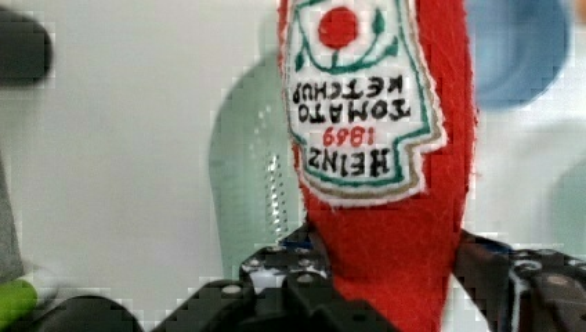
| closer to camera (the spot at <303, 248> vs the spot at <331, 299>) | the spot at <331, 299> |
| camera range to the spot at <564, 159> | 37.9 centimeters |
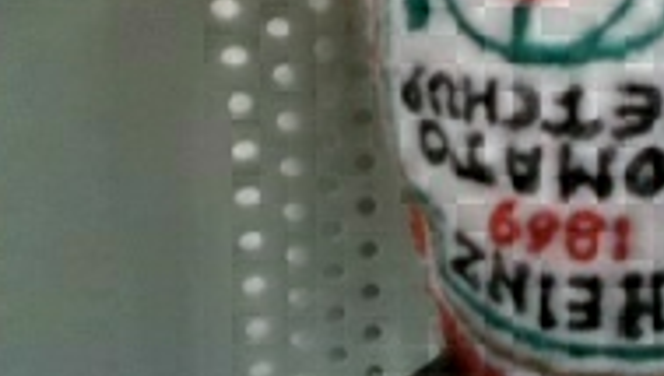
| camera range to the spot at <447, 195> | 13.0 centimeters |
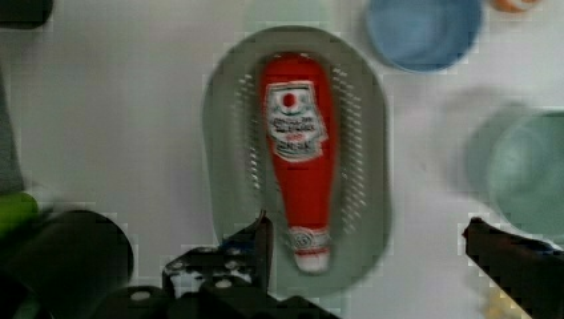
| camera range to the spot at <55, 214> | 41.9 centimeters |
